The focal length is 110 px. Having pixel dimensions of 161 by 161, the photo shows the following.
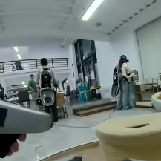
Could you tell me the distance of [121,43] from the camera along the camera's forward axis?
4270 mm

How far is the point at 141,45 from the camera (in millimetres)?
3629

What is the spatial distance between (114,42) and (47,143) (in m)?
4.446

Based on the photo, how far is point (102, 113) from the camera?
10.192ft

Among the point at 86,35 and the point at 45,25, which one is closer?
the point at 45,25

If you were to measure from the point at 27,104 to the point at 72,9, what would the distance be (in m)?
4.010

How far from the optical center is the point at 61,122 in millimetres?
2808

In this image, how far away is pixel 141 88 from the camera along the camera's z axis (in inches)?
130.79

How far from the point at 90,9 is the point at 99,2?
1.039 feet

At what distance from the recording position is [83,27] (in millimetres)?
4149

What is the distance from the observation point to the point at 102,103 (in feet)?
12.571

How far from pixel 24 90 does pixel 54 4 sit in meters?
3.259

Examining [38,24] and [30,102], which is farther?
[30,102]

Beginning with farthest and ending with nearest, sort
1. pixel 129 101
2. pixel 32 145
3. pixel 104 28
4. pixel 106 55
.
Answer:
pixel 106 55, pixel 104 28, pixel 129 101, pixel 32 145

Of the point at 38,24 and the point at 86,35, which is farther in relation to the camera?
the point at 86,35

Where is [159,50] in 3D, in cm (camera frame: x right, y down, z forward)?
(241.7, -103.6, 300.0)

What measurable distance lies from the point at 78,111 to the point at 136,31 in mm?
3546

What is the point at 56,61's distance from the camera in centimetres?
827.9

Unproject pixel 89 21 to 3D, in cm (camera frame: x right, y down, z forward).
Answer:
(26.1, -205.6, 382.6)

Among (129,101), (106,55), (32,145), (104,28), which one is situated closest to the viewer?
(32,145)

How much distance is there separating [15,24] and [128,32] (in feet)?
12.416

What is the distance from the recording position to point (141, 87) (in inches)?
130.51

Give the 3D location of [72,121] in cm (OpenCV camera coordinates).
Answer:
(-23.3, 105.3, 280.2)
